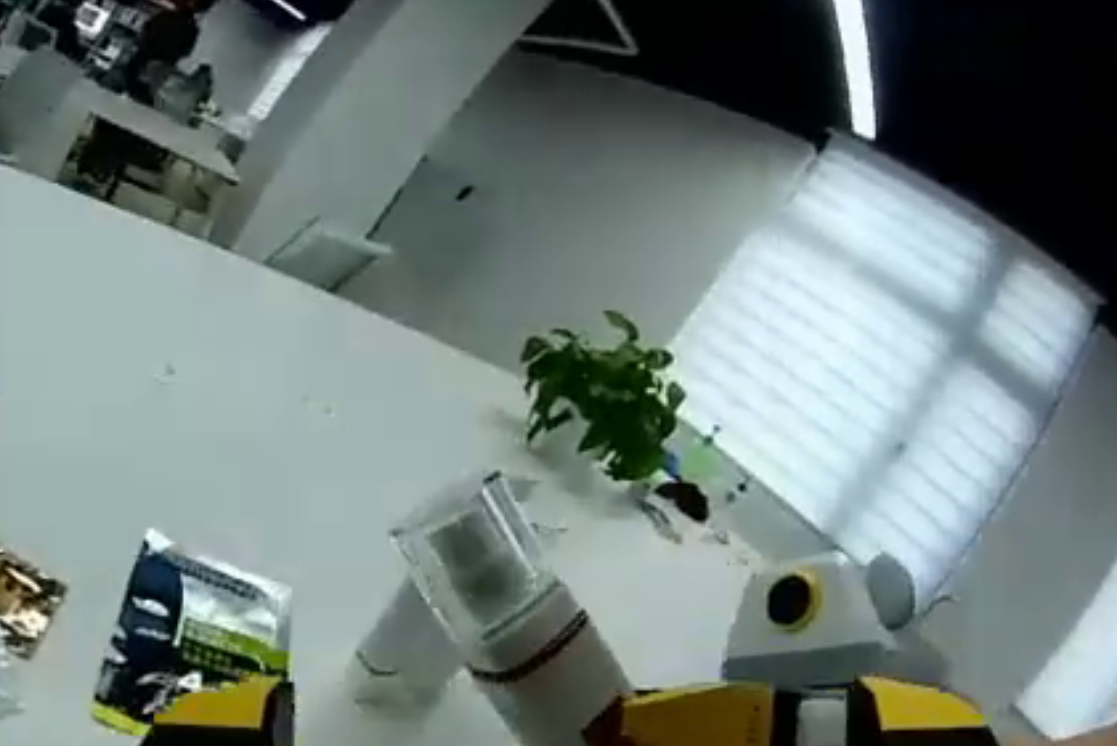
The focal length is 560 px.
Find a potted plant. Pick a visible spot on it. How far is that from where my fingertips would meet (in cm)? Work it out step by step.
Where the fingertips would meet: pixel (559, 653), depth ~ 12.4 cm
Potted plant: pixel (614, 391), depth ~ 110.9 cm
Forward = object depth - fingertip depth = 110.9 - 12.4 = 98.5 cm
Right of the fingertips ~ 8.9 cm
Down from the fingertips ~ -14.1 cm
Distance = sqrt(forward**2 + right**2 + down**2) = sqrt(98.5**2 + 8.9**2 + (-14.1)**2) = 99.9 cm
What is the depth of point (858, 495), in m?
2.25
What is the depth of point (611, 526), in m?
1.07
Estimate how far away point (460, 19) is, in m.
2.40
